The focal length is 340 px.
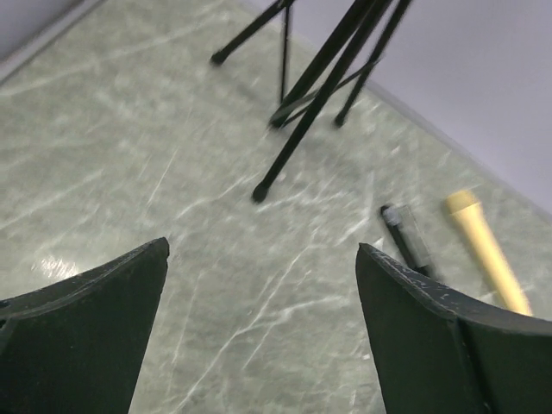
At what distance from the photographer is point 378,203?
21.09 inches

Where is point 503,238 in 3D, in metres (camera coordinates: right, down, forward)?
(0.444, 0.057, 0.649)

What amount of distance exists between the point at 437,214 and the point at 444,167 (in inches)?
4.67

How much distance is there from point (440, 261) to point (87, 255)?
0.51 meters

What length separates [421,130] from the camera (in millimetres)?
667

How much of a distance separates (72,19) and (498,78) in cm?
66.2

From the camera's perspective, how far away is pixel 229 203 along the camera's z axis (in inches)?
16.64

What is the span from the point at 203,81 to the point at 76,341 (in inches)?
17.83

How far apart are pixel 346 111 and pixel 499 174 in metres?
0.43

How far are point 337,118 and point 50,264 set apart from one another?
436mm

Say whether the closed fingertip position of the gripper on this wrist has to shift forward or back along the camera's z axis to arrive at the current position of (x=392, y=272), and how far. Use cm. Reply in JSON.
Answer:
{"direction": "back", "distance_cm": 4.3}

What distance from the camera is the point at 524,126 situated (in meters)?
0.63

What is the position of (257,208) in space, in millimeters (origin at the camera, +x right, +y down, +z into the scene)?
(-22, -1, 436)

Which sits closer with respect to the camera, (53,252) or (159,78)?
(53,252)

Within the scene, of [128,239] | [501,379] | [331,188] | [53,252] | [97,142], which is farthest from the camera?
[331,188]

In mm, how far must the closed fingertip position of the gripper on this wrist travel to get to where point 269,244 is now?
276

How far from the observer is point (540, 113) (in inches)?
23.53

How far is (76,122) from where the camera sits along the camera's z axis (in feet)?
1.24

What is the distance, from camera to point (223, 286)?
14.92 inches

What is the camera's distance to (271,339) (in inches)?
14.92

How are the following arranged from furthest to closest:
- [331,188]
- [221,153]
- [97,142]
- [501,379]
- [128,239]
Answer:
[331,188] → [221,153] → [97,142] → [128,239] → [501,379]

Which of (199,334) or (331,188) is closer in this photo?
(199,334)

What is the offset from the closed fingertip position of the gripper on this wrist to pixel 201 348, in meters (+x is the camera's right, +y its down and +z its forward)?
(-0.069, 0.125, 0.195)

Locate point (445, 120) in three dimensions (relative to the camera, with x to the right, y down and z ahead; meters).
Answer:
(0.342, -0.178, 0.672)

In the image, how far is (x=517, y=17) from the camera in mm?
498

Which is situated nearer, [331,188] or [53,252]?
[53,252]

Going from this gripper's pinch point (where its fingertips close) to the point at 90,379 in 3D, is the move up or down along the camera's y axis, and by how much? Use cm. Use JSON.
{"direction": "down", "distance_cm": 2.7}
